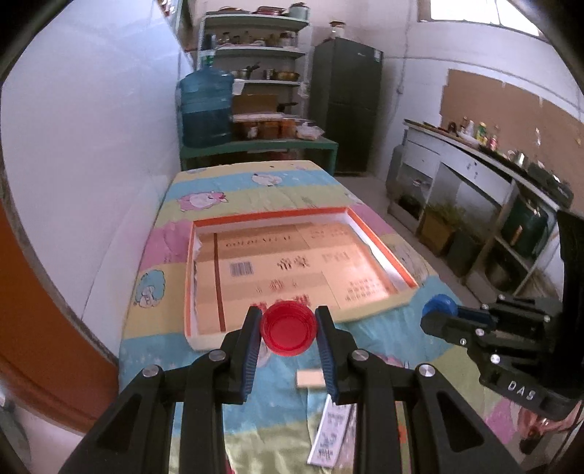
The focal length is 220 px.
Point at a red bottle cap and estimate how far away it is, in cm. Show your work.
Pixel: (288, 323)
Endpoints: (288, 300), (288, 356)
Size in pixels = 356 - 300 = 56 px
Real size ~ 3.0 cm
Distance from the camera = focal length * real size / size in pixels = 220 * 3.0 / 56 = 11.8 cm
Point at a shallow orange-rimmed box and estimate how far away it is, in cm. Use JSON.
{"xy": [315, 257], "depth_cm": 34.8}
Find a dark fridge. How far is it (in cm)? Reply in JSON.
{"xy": [345, 84], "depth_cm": 158.9}
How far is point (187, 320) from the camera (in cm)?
21.7
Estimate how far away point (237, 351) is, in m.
0.084
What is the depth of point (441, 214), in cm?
118.2
